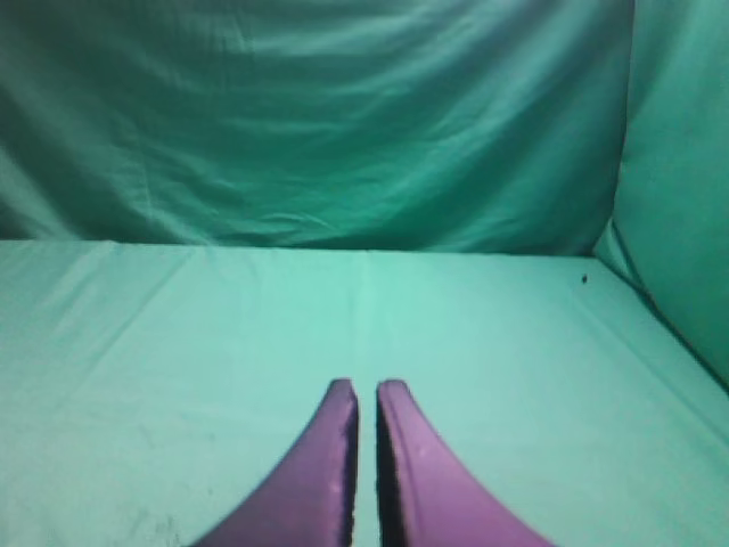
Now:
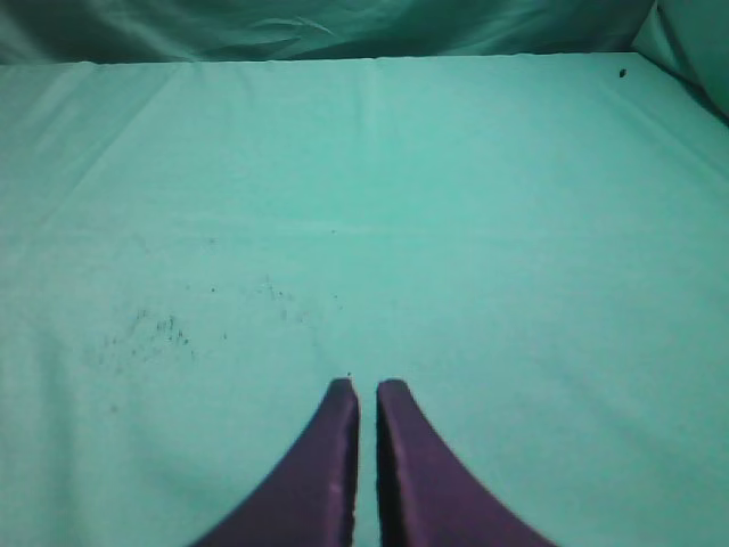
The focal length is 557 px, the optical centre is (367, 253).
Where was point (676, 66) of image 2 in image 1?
[629, 275]
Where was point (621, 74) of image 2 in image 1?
[583, 280]
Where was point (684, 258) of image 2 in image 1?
[640, 474]
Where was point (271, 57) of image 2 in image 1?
[276, 244]
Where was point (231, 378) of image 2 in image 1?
out of view
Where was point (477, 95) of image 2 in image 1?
[457, 293]
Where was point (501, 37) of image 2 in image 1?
[478, 239]
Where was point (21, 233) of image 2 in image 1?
[35, 420]
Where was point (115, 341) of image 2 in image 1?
[116, 543]
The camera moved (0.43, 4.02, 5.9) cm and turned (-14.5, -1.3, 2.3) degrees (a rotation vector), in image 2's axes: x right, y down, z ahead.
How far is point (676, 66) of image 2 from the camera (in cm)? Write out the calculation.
Match in image 1: (629, 275)
Lens distortion: small
Without the rotation = (629, 275) rotated by (14.5, 1.3, -2.3) degrees = (649, 120)
Disparity in y = 120 - 66 = 54 px
Pixels from centre = 120 - 253 = -133 px
Depth = (focal length * move down - pixels from centre * move ahead) / disparity = (557 * 4.02 - (-133) * 5.9) / 54 = (2239.14 - (-784.7)) / 54 = 3023.84 / 54 = 56.0 cm
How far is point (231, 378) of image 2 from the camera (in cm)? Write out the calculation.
Match in image 1: out of view, so can't triangulate
Depth by eye ~ 29.3 cm
